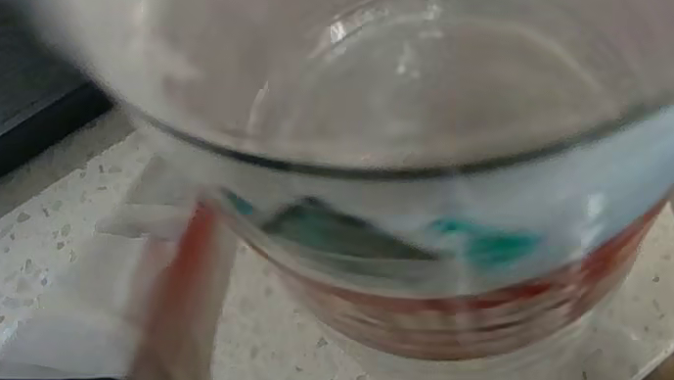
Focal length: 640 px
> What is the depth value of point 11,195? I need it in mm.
About 200 mm from the camera.
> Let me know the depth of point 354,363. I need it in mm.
Looks like 168 mm.
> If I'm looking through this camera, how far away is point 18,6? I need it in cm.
Roughly 22.0 cm from the viewpoint.
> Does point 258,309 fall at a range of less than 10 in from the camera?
yes
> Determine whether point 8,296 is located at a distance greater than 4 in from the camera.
yes
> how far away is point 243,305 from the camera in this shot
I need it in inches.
Somewhere near 7.0 in.
